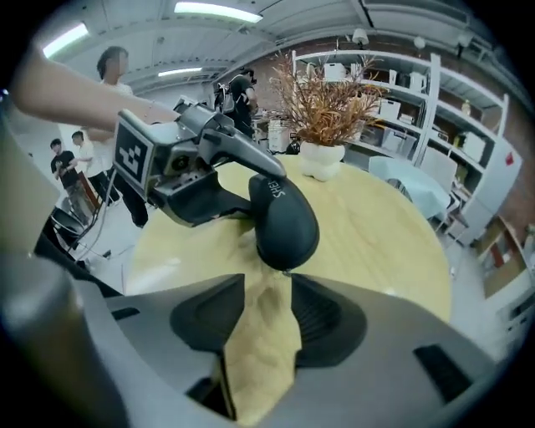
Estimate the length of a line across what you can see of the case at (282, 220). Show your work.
Real size: about 5.9 cm
Edges: (255, 225), (315, 215)
Size in pixels = sqrt((315 - 255)^2 + (225 - 215)^2) = 61 px
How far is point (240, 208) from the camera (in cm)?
17.6
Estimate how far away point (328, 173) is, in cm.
25.3
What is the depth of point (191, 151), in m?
0.10
